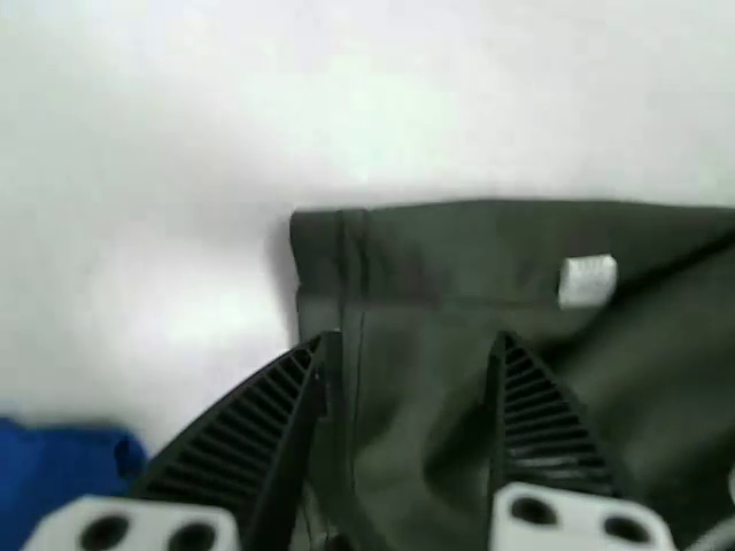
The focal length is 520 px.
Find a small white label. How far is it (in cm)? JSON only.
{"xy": [588, 281], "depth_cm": 14.6}
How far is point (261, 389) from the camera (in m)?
0.11
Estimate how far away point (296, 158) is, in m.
0.13
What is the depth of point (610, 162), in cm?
13.3
